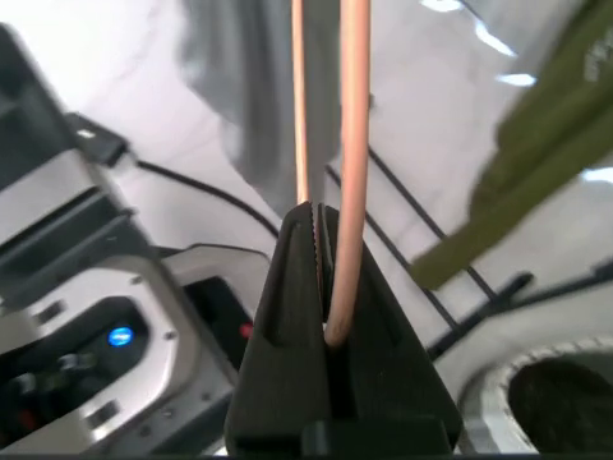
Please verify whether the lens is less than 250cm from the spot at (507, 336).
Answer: Yes.
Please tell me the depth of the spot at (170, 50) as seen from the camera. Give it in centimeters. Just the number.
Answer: 134.9
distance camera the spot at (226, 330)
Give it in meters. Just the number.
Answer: 0.824
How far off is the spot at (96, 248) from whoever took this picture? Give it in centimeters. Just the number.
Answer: 39.1
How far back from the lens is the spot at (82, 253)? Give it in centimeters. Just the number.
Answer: 39.0
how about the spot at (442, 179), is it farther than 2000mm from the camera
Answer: No.
